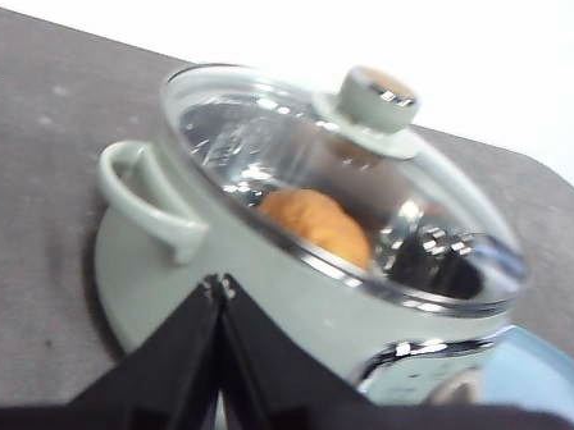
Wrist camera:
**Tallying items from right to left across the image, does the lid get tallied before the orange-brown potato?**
yes

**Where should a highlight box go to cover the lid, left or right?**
right

